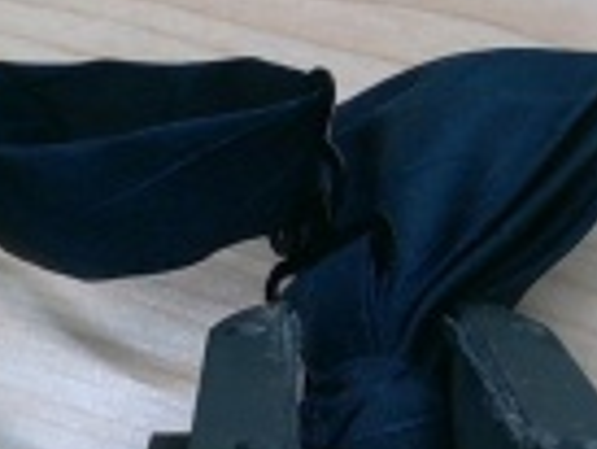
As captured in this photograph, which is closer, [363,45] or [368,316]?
[368,316]

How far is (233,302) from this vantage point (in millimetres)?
117

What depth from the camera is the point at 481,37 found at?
0.154m

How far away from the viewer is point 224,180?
0.112 m

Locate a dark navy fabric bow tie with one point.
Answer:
(468, 146)

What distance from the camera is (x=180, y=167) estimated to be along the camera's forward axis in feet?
0.362

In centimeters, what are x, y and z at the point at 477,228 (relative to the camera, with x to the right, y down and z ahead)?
(1.9, 0.1, 10.3)

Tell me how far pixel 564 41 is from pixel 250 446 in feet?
0.327

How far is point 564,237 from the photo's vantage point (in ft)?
0.337

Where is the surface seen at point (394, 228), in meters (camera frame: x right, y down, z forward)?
(0.011, 0.001, 0.107)

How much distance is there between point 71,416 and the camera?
123mm

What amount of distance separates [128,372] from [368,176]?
0.132 ft

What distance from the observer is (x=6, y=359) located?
0.129m

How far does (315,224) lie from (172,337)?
0.072ft

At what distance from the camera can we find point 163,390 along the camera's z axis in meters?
0.119

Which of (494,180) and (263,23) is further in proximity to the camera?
(263,23)

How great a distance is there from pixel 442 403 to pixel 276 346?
0.060 ft
